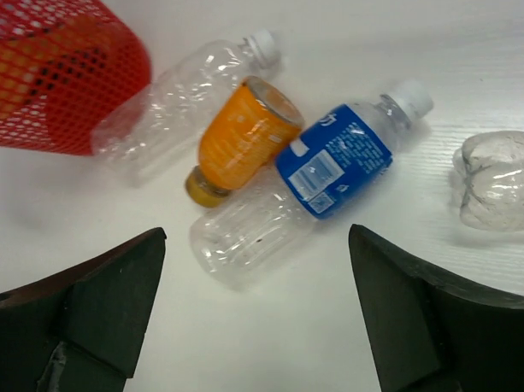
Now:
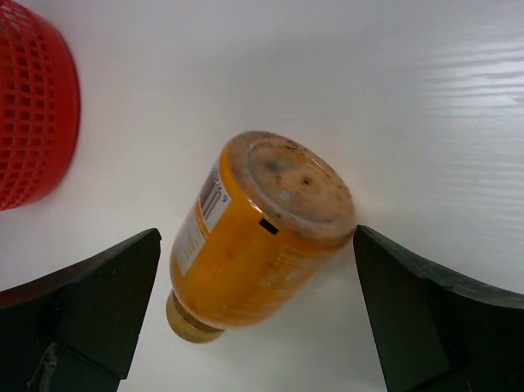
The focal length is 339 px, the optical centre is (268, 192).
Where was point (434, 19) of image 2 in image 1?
[378, 55]
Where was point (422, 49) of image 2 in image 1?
[371, 70]
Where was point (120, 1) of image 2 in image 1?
[196, 29]
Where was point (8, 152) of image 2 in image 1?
[105, 108]
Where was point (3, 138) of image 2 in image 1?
[106, 98]
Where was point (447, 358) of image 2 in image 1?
on the gripper
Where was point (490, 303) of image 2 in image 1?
on the gripper
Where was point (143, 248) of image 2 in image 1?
on the gripper
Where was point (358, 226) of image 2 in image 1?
on the gripper
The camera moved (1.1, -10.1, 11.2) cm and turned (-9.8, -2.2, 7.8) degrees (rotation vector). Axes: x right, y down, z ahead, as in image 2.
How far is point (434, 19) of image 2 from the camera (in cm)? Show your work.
In image 1: (378, 55)
Lens distortion: small
With the camera's turn undone = (378, 55) rotated by (9.8, 2.2, -7.8) degrees = (378, -37)
Shift in x = 378 - 434 = -56 px
Pixels from centre = 378 - 268 = 110 px
Depth = (focal length * move right - pixels from centre * move ahead) / shift = (339 * 1.1 - 110 * 11.2) / (-56) = (372.9 - 1232) / (-56) = -859.1 / (-56) = 15.3 cm
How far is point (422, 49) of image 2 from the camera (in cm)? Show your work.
In image 1: (371, 70)
Lens distortion: small
With the camera's turn undone = (371, 70) rotated by (9.8, 2.2, -7.8) degrees = (371, -18)
Shift in y = -18 - 49 = -67 px
Pixels from centre = -18 - 192 = -210 px
Depth = (focal length * move down - pixels from centre * move ahead) / shift = (339 * (-10.1) - (-210) * 11.2) / (-67) = (-3423.9 - (-2352)) / (-67) = -1071.9 / (-67) = 16.0 cm
